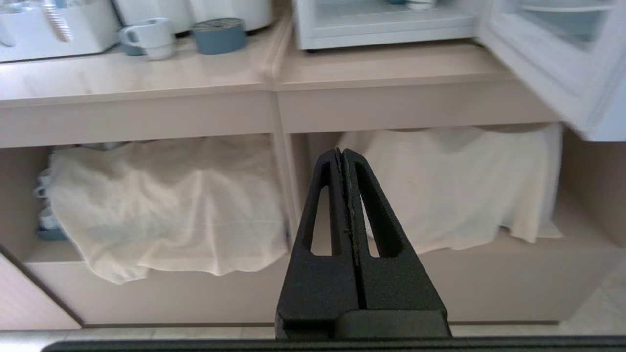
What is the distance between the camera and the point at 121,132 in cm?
61.5

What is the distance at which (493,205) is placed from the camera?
2.604 feet

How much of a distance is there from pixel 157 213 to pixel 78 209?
234mm

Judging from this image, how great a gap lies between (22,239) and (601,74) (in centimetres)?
130.0

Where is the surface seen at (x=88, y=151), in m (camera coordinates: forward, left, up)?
(0.949, 0.685, 0.072)

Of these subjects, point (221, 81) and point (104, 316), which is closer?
point (221, 81)

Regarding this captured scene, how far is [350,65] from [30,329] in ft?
4.645

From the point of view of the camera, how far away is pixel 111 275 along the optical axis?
0.892 metres

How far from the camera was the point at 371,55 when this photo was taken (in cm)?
61.1

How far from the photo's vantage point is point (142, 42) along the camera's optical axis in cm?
67.1

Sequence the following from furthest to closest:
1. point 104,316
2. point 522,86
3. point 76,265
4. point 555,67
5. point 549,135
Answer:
point 104,316 → point 76,265 → point 549,135 → point 522,86 → point 555,67

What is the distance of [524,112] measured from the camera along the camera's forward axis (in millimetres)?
565

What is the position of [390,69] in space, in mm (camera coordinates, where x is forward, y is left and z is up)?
(556, -131, 186)

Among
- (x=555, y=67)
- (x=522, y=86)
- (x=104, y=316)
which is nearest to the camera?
(x=555, y=67)

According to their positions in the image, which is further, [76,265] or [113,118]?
[76,265]

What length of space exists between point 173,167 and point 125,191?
149 mm

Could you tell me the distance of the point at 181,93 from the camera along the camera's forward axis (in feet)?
1.829

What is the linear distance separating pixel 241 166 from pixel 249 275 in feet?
1.038

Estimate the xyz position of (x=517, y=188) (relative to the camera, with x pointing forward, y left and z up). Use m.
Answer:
(0.782, -0.500, -0.032)

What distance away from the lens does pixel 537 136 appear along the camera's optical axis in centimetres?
70.3

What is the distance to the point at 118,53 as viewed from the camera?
76.2 cm

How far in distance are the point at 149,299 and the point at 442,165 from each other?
964 mm

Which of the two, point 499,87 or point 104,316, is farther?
point 104,316
